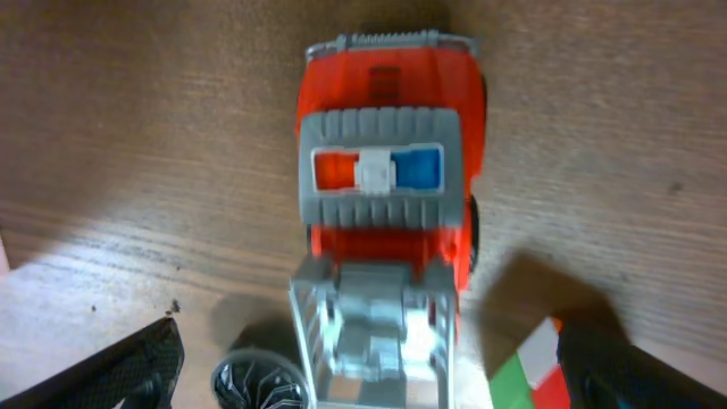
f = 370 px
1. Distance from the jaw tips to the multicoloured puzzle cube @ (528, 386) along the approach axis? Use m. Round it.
0.04
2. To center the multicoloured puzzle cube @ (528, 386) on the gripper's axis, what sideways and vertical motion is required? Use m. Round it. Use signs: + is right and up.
(0.08, -0.07)
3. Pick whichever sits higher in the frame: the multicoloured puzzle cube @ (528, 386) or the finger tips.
the finger tips
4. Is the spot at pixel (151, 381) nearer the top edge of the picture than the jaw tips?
no
